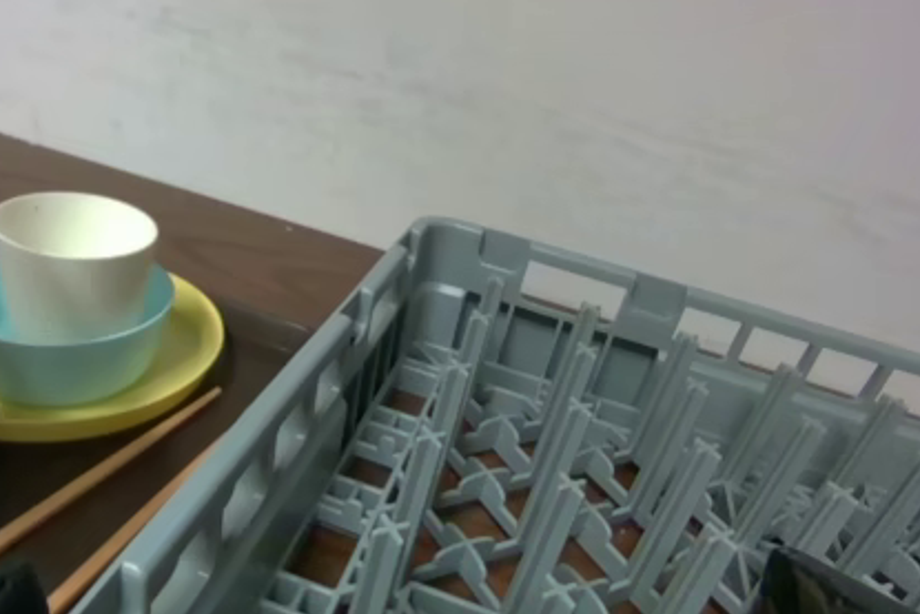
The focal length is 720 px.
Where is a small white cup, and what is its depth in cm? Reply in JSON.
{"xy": [74, 238], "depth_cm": 36.9}
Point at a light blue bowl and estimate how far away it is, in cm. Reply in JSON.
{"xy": [69, 375], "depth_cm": 34.9}
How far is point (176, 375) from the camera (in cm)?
39.8
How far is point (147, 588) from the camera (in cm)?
18.1
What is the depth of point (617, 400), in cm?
45.2
